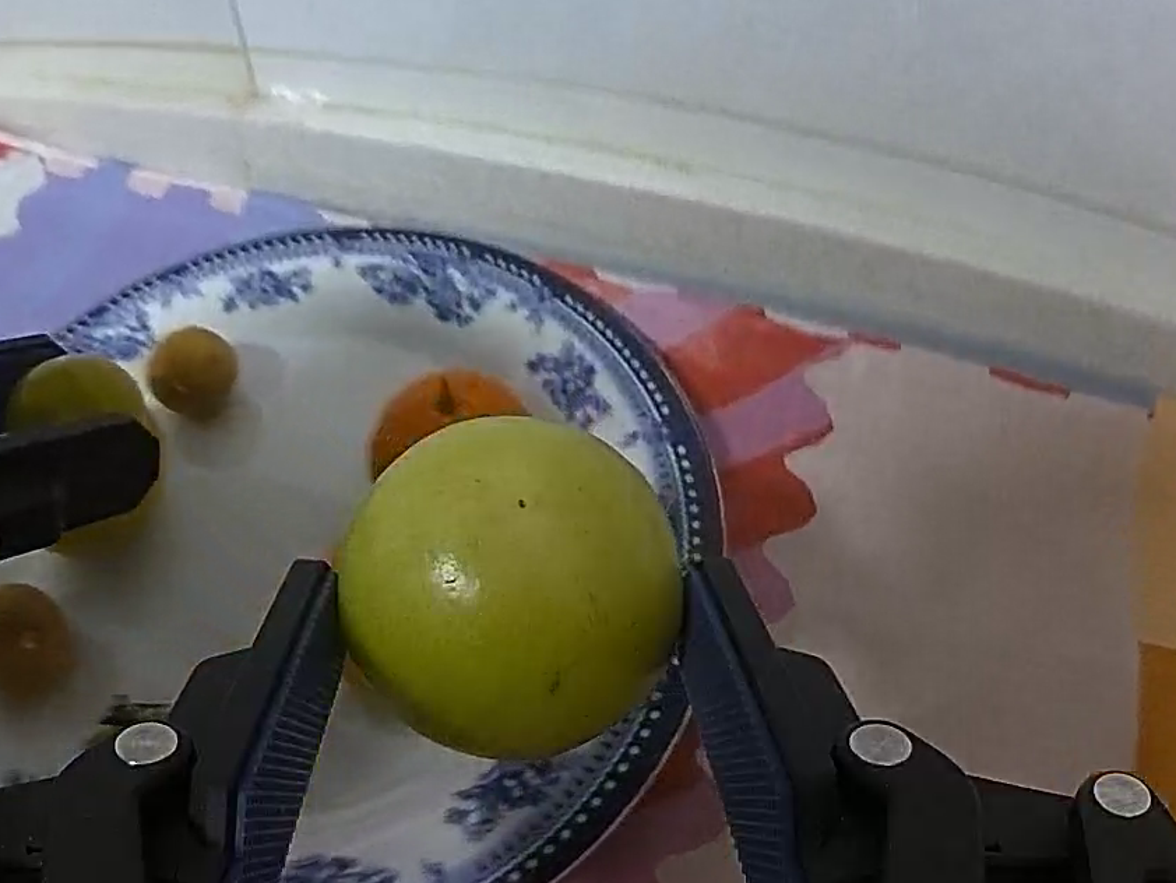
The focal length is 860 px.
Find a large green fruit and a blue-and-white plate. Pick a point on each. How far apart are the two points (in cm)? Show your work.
Large green fruit: at (510, 598), depth ≈ 9.7 cm
Blue-and-white plate: at (416, 838), depth ≈ 14.9 cm
Offset across the image ≈ 7.0 cm
Depth offset = 14.9 - 9.7 = 5.2 cm
Total distance = √(offset across the image² + depth offset²) = √(7.0² + 5.2²) = 8.7 cm
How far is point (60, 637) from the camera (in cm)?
17.7
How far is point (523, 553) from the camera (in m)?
0.098
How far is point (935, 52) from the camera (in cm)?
18.5
